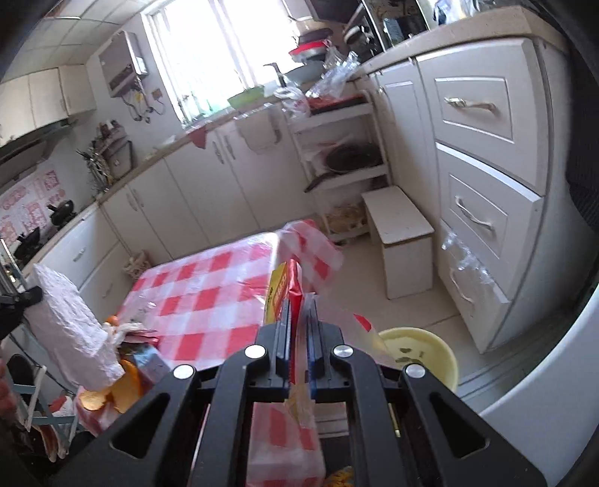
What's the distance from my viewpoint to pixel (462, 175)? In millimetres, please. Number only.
386
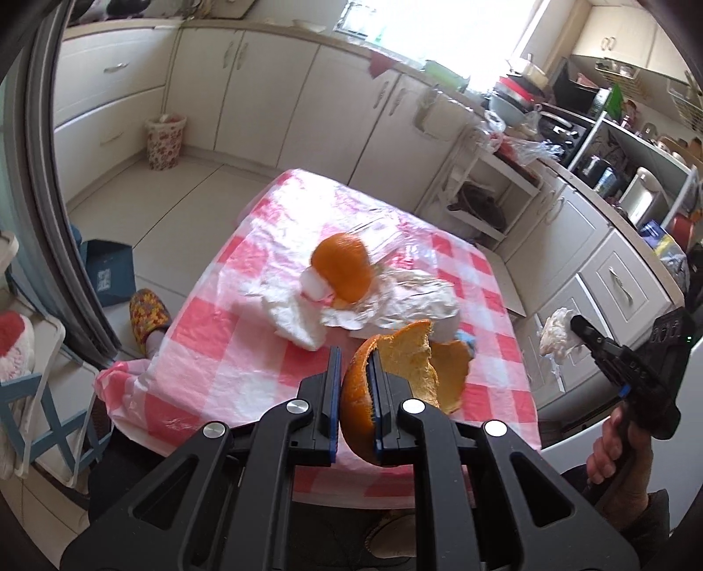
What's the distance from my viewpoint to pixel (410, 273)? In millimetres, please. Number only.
308
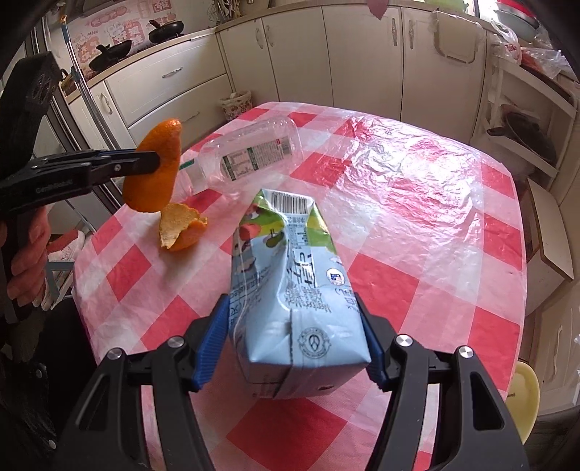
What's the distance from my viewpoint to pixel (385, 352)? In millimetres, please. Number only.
70
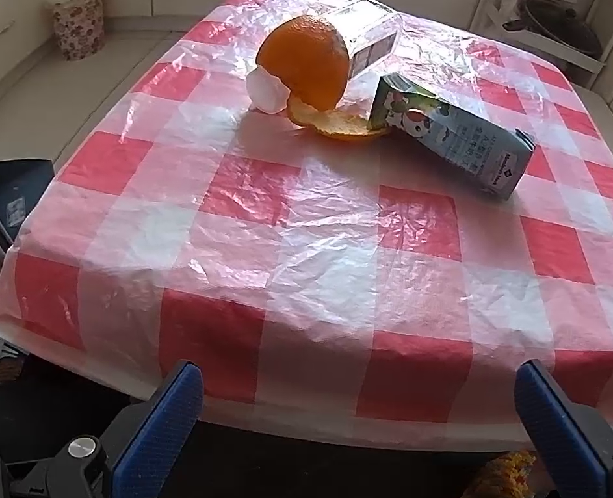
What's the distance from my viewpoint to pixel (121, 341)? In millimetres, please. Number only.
202
